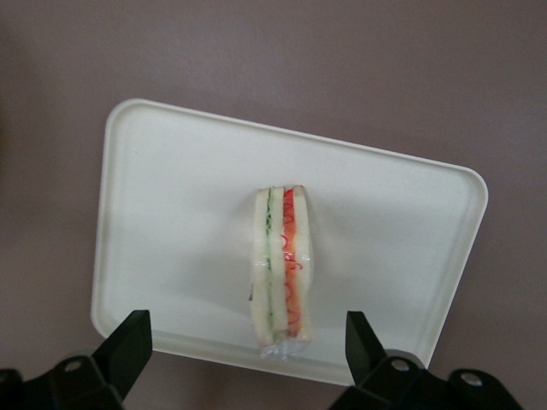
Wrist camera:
Estimate the actual length of the sandwich seen at (282, 269). Report lengths in cm.
It measures roughly 15.3 centimetres.
how wide would u say the cream tray seen at (171, 214) is
Report lengths in cm.
The cream tray seen at (171, 214): about 26.9 centimetres.
9 centimetres: is the sandwich seen at (282, 269) wider than that? Answer yes or no.
no
Estimate the physical length of the cream tray seen at (171, 214) from the picture. Report lengths in cm.
Somewhere around 38.6 centimetres.
depth of the sandwich seen at (282, 269)
Report lengths in cm.
Roughly 27.4 centimetres from the viewpoint.
